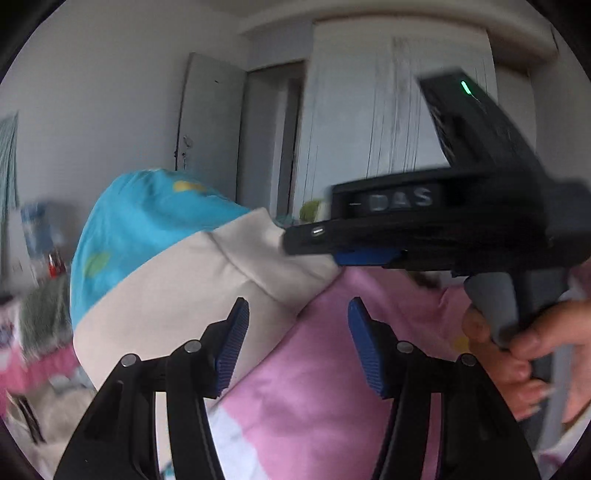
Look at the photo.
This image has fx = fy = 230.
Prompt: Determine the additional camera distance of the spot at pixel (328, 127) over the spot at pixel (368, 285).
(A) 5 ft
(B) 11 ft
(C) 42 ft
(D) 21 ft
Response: (A) 5 ft

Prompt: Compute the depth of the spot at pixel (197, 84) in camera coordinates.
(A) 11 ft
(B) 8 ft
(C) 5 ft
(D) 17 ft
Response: (C) 5 ft

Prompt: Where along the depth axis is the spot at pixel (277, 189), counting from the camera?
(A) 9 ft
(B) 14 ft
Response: (A) 9 ft

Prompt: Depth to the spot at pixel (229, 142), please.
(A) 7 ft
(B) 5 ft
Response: (A) 7 ft

